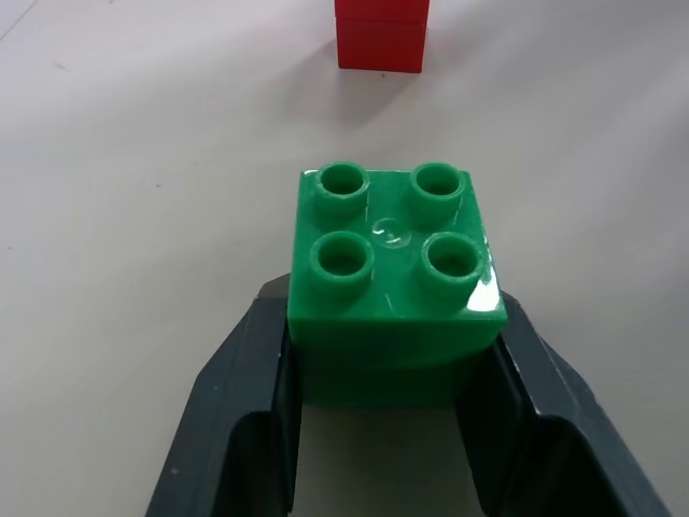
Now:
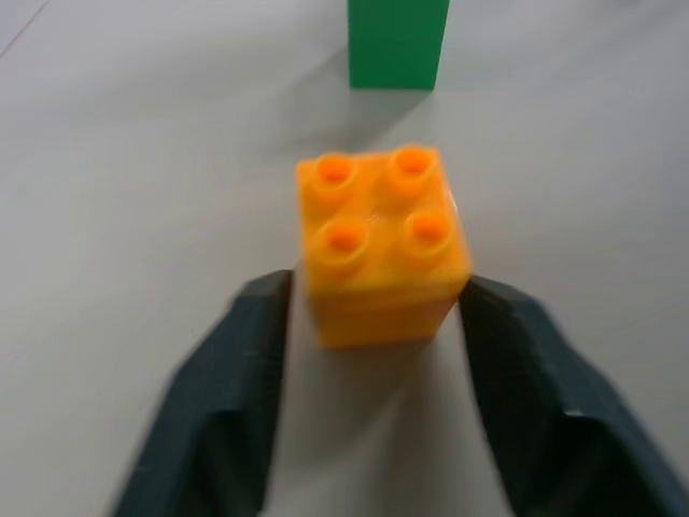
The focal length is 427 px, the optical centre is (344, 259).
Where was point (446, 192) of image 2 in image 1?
moved
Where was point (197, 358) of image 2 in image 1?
on the gripper
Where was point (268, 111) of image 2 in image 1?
[96, 461]
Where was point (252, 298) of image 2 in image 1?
on the gripper
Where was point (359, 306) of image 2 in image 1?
moved
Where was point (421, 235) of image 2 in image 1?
moved
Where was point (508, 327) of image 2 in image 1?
on the gripper
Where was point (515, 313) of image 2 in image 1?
on the gripper
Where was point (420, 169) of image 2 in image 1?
moved
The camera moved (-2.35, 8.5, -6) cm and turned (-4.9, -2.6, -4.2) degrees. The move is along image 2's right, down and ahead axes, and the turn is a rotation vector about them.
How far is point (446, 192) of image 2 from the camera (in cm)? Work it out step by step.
In image 1: it moved, so can't triangulate
Estimated depth ≈ 9.2 cm
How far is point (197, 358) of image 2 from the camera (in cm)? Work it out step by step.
In image 1: it moves with the camera, so can't triangulate
Estimated depth ≈ 6.8 cm
